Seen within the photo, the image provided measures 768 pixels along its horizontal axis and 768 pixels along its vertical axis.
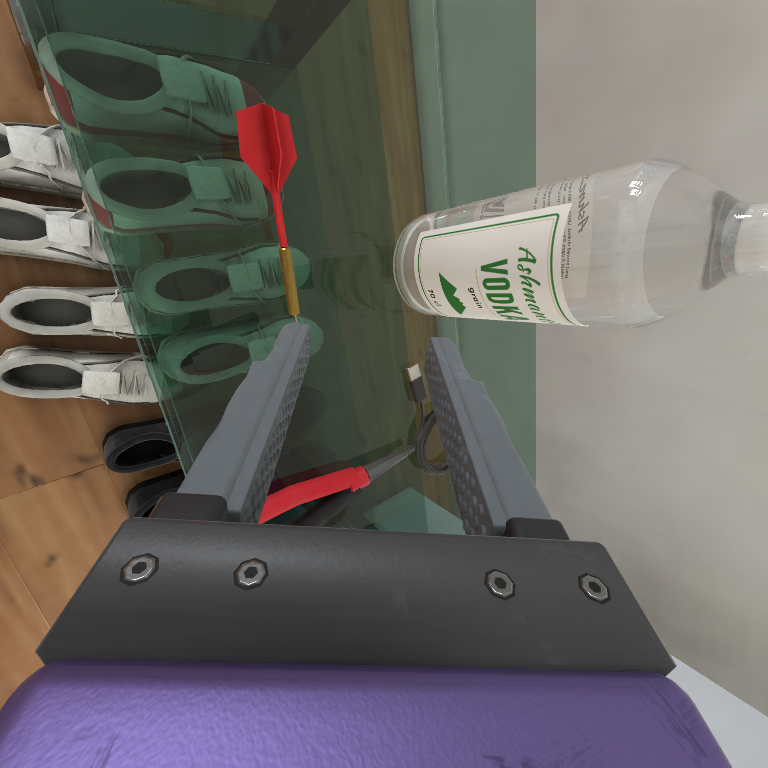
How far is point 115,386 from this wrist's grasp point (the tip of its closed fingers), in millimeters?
719

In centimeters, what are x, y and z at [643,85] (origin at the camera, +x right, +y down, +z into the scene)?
(46.0, -52.9, 66.3)

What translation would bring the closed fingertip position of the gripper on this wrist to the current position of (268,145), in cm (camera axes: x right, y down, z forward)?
(-6.0, -12.1, 4.8)

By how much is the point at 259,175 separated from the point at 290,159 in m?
0.022

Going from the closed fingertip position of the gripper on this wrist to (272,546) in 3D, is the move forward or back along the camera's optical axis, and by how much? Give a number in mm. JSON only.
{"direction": "back", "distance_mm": 110}

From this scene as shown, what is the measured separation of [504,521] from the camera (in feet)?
0.266

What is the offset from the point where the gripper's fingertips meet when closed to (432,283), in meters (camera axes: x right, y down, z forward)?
(0.042, -0.056, 0.101)

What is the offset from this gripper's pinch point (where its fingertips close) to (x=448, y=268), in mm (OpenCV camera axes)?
(50, -61, 83)

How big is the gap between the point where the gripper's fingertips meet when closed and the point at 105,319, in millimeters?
698

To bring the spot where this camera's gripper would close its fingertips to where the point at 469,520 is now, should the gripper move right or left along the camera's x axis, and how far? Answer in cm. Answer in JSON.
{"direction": "right", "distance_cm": 2.8}

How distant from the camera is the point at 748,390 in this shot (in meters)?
0.670

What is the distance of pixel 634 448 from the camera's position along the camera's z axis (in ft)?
2.831

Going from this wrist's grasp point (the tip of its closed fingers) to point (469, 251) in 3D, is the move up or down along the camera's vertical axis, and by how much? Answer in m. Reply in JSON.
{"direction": "up", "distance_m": 0.067}

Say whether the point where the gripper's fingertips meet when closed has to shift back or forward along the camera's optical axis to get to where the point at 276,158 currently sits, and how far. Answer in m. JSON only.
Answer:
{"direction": "forward", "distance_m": 0.044}

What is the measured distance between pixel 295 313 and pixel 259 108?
0.379 ft

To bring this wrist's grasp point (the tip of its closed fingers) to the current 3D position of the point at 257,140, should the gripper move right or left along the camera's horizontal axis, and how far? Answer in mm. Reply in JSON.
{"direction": "left", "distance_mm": 65}

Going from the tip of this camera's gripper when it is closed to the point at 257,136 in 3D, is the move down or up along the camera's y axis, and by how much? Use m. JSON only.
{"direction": "up", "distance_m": 0.124}

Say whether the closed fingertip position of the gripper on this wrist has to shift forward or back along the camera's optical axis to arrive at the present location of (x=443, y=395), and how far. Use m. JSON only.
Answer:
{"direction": "back", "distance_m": 0.038}

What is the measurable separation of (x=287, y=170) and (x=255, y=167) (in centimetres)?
2.0

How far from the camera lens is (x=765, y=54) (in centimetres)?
54.4
